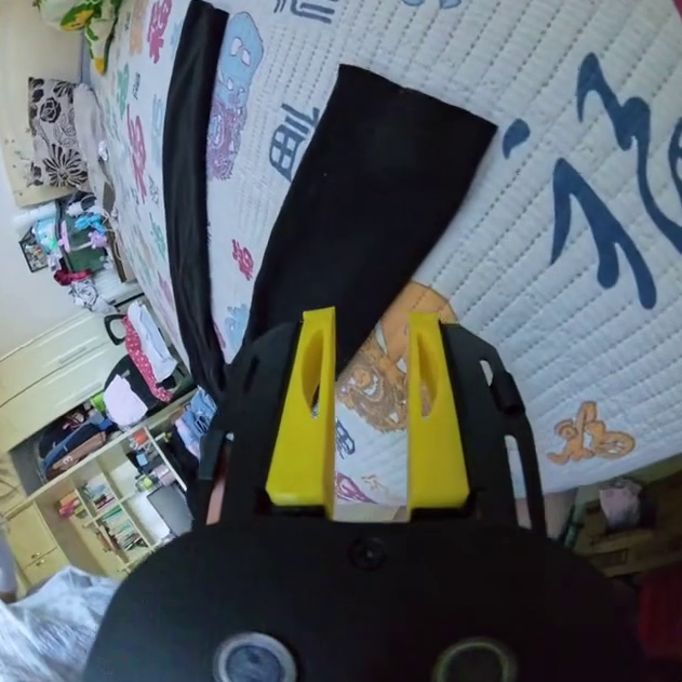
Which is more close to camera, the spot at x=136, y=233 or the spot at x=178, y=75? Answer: The spot at x=178, y=75.
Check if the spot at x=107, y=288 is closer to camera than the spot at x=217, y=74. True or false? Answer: False.
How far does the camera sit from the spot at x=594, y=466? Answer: 150 mm.
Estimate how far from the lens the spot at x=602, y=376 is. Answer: 122 mm.
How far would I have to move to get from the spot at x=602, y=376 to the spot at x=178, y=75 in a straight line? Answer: 484 mm.
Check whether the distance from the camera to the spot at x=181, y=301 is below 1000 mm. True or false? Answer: True.
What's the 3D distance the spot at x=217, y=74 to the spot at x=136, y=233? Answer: 858 mm.
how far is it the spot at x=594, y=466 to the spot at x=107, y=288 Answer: 2675 mm.
